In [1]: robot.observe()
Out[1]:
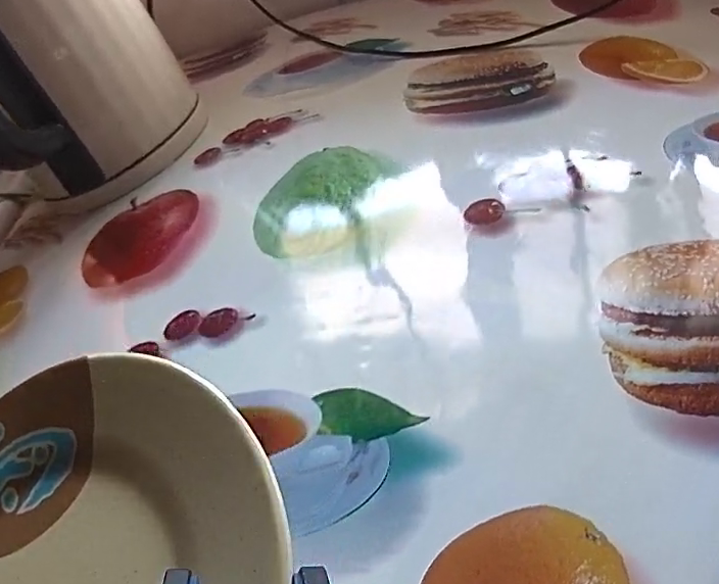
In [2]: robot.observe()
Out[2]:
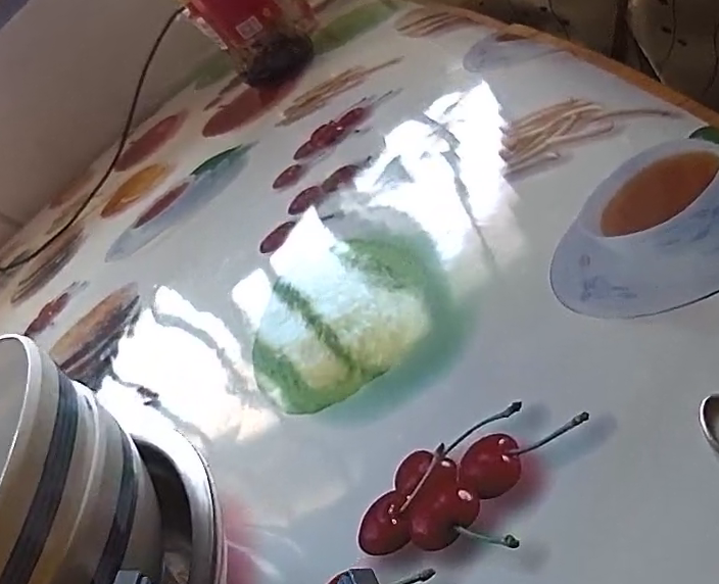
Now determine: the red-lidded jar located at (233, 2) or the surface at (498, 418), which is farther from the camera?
Comparing the surface at (498, 418) and the red-lidded jar located at (233, 2), the more distant object is the red-lidded jar located at (233, 2).
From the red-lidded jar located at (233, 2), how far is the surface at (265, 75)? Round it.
The red-lidded jar located at (233, 2) and the surface at (265, 75) are 7 centimetres apart.
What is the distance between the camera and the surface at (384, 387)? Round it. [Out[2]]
The surface at (384, 387) appears at a camera distance of 20 centimetres.
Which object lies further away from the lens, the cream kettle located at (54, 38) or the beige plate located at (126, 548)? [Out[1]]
Measured from the camera, the farther of the cream kettle located at (54, 38) and the beige plate located at (126, 548) is the cream kettle.
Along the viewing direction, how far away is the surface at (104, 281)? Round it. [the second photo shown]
The distance from the camera to the surface at (104, 281) is 39 centimetres.
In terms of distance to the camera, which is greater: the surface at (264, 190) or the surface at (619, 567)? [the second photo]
Ranking the surface at (264, 190) and the surface at (619, 567) by depth, the farther comes out as the surface at (264, 190).
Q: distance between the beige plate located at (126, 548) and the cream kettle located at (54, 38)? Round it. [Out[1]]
In the real scene, the beige plate located at (126, 548) and the cream kettle located at (54, 38) are separated by 33 centimetres, point to point.
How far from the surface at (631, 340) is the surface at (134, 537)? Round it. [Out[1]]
The actual distance between the surface at (134, 537) and the surface at (631, 340) is close to 18 centimetres.
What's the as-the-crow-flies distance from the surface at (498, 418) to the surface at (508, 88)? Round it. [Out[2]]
The distance separating the surface at (498, 418) and the surface at (508, 88) is roughly 18 centimetres.
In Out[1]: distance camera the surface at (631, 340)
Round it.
Looking through the camera, the surface at (631, 340) is about 21 centimetres away.
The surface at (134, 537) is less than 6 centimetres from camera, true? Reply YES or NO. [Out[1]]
NO
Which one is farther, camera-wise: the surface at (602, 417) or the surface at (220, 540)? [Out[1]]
Between the surface at (220, 540) and the surface at (602, 417), the one that lies farther from the camera is the surface at (602, 417).
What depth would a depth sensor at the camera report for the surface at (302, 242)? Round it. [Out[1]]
Seen from the camera, the surface at (302, 242) lies at a depth of 30 centimetres.
